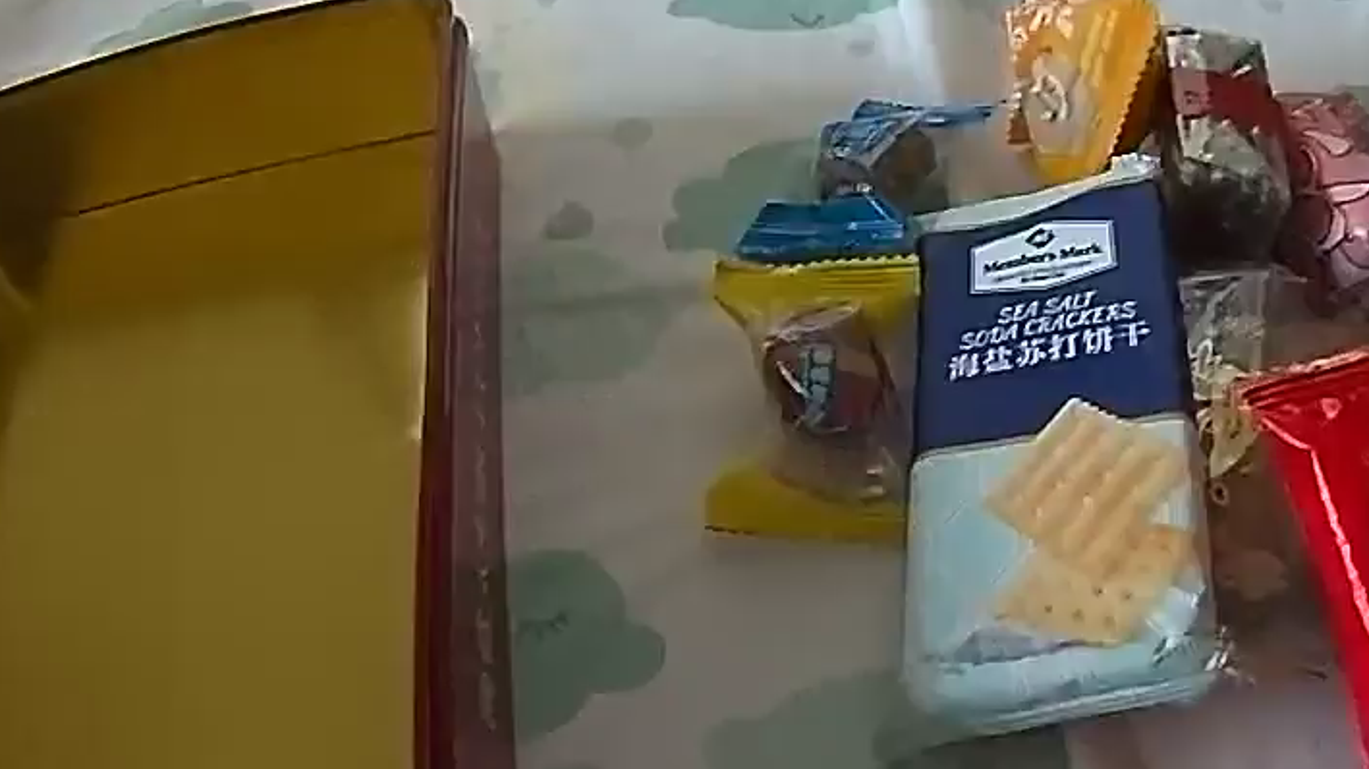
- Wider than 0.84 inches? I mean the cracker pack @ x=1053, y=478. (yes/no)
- yes
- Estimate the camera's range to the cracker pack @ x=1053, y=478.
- approximately 7.9 inches
